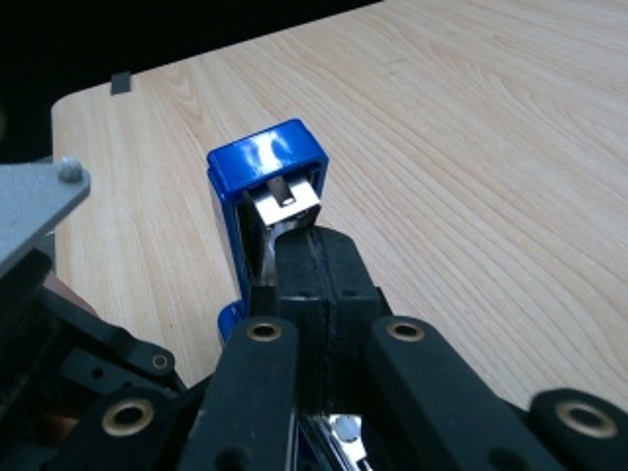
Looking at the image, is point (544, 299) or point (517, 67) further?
point (517, 67)

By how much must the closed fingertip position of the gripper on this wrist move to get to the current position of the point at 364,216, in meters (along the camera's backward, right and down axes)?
(-0.147, 0.031, -0.018)

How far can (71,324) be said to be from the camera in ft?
0.417

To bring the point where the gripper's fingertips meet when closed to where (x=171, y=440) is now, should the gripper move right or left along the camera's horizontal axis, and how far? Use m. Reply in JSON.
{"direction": "left", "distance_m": 0.016}

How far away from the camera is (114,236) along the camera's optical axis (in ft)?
0.866

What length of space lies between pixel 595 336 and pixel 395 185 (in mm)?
132

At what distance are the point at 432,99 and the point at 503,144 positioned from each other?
0.250ft

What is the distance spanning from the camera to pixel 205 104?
379mm

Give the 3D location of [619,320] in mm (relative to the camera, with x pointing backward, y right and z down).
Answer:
(-200, 133, 38)

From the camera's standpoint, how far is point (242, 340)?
0.228 feet

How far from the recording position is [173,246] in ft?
0.831

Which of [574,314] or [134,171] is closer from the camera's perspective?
[574,314]

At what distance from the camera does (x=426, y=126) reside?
32.2cm

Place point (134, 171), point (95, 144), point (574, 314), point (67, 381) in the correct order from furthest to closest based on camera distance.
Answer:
point (95, 144)
point (134, 171)
point (574, 314)
point (67, 381)

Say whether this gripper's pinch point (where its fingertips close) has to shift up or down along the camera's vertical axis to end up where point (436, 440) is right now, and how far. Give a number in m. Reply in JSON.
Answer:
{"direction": "down", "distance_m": 0.017}

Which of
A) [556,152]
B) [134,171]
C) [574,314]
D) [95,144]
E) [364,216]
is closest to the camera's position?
[574,314]

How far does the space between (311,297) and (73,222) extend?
0.256 metres

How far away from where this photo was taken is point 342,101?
36.0 centimetres

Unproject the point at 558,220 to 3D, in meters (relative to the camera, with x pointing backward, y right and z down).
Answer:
(-0.245, 0.132, -0.008)

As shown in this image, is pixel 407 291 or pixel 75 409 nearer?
pixel 75 409

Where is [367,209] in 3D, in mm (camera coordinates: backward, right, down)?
(-264, 32, -16)

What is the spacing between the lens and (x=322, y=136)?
0.326 meters

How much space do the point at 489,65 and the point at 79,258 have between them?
1.179 ft

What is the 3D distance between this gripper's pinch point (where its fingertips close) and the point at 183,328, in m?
0.124

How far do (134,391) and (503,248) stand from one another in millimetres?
216

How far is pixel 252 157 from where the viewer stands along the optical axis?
0.327 feet

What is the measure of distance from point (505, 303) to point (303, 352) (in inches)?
6.26
